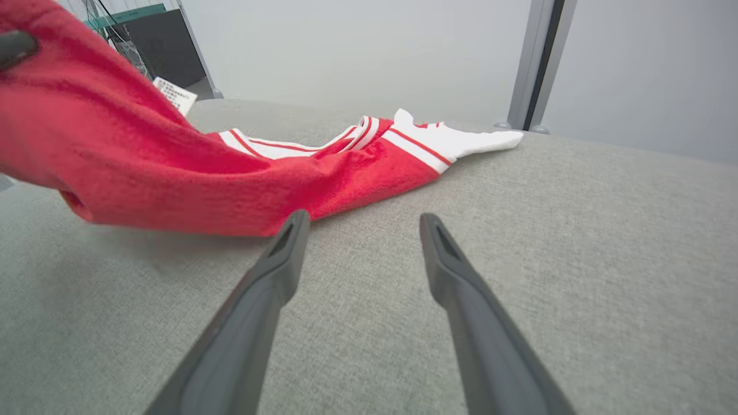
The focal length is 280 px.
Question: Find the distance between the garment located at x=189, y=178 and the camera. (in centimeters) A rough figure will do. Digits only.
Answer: 15

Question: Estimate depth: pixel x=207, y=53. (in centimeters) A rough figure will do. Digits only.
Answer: 92

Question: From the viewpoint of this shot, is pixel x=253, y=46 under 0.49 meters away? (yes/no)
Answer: No.

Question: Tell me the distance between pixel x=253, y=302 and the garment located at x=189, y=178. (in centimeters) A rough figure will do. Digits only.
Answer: 12

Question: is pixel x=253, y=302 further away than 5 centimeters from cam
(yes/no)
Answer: Yes.

